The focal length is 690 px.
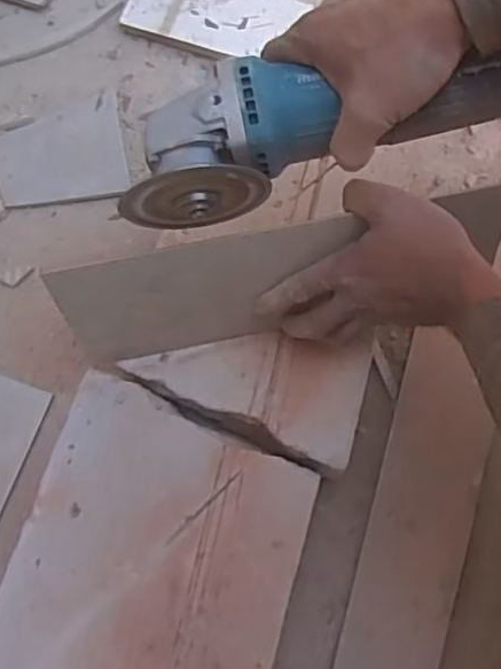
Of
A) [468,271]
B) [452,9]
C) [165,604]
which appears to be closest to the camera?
[452,9]

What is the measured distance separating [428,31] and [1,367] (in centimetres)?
48.3

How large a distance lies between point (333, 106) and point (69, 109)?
393 millimetres

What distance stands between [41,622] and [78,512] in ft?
0.241

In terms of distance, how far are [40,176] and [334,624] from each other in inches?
18.70

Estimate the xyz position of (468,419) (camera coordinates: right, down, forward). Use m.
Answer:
(0.184, 0.069, 0.590)

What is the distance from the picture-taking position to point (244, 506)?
533 mm

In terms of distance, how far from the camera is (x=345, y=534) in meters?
0.593

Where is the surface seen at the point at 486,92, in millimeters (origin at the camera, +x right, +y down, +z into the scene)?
(137, -140, 378)

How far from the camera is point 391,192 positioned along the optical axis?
425 mm

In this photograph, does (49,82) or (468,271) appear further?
(49,82)

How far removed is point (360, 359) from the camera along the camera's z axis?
0.555 metres

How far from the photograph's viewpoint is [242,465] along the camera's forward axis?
1.765 ft

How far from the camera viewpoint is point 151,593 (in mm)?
523

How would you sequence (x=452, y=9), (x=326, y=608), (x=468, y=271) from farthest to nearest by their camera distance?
(x=326, y=608) > (x=468, y=271) > (x=452, y=9)

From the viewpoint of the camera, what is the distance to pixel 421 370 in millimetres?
611

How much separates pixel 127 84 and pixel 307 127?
384mm

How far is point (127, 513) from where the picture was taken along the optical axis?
1.751ft

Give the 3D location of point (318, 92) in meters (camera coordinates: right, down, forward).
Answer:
(0.039, -0.139, 0.377)

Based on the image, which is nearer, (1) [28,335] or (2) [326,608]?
(2) [326,608]

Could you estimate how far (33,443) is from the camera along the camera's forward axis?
61.8cm

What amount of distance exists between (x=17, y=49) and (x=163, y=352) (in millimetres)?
392

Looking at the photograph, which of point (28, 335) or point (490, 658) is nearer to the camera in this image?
point (490, 658)
